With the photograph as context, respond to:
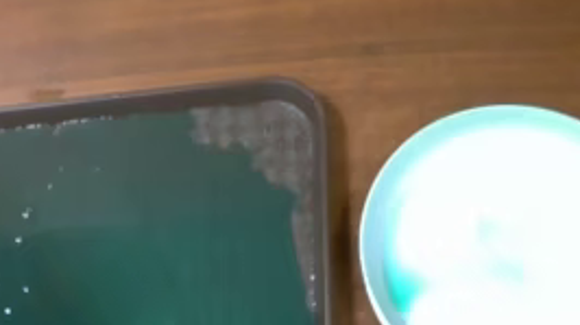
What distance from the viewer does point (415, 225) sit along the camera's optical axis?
1.550 feet

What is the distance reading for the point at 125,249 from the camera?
51.3 cm

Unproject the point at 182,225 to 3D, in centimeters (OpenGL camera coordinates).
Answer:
(-7.6, -4.3, -51.2)

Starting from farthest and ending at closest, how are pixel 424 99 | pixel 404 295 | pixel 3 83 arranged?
pixel 3 83, pixel 424 99, pixel 404 295

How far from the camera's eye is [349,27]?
1.885ft

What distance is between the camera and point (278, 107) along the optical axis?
1.788 feet

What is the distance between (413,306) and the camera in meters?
0.448

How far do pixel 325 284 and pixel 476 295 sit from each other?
0.093m

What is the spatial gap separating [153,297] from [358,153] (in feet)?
0.564

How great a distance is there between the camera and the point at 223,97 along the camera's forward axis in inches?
21.85

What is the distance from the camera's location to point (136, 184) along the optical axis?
1.765ft

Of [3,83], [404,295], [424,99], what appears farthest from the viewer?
[3,83]

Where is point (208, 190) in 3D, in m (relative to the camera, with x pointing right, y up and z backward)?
(-0.059, -0.019, -0.522)

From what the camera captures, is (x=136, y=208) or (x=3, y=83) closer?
(x=136, y=208)

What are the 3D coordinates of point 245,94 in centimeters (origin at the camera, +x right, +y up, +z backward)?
(-3.4, 5.4, -55.1)

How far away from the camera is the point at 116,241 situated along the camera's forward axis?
0.517 metres

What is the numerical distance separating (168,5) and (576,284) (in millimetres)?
404

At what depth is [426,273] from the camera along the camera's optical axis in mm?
456

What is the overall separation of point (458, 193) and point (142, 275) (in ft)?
0.728

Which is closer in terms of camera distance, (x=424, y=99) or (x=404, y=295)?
(x=404, y=295)

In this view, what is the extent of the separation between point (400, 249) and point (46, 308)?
244 mm

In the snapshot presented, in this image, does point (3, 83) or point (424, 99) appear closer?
point (424, 99)

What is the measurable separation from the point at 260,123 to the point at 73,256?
0.540 feet
